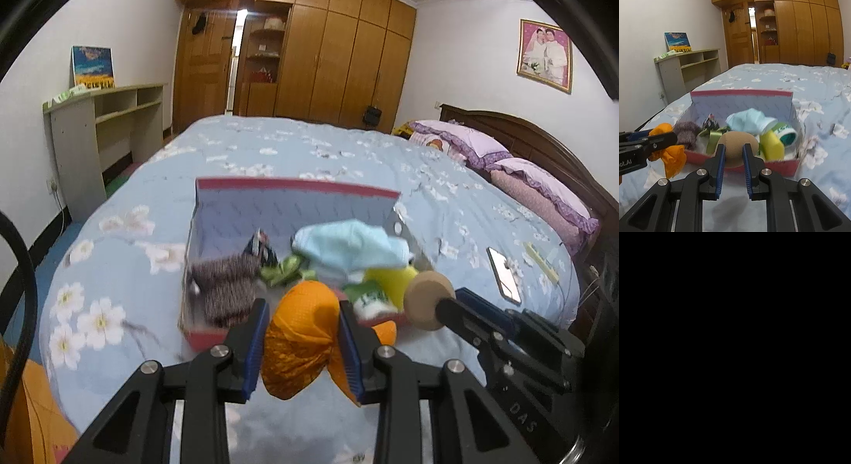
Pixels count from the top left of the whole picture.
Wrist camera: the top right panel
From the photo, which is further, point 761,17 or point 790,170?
point 761,17

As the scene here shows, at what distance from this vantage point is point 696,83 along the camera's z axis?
2.193 metres

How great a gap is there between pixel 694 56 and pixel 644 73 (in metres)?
0.774

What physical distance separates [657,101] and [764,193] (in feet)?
5.670

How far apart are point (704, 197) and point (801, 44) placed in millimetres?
3105

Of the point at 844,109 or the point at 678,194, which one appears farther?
the point at 844,109

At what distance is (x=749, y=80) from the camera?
2.361ft

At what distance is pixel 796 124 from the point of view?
253 millimetres

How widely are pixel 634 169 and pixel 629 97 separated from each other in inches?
57.35

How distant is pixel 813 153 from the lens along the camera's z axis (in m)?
0.213

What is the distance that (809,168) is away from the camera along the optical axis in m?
0.192

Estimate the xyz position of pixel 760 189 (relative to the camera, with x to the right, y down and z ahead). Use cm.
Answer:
(1.6, 4.5, 6.8)

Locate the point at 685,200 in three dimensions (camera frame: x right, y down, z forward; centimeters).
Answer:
(-2.5, 4.3, 5.2)

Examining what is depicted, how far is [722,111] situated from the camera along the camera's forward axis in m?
0.360

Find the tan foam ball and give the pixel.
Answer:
[738,143]

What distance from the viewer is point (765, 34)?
2748 mm

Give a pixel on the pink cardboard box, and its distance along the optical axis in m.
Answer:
[776,167], 0.188 m

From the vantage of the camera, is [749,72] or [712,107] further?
[749,72]

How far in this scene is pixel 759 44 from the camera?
2.941 m
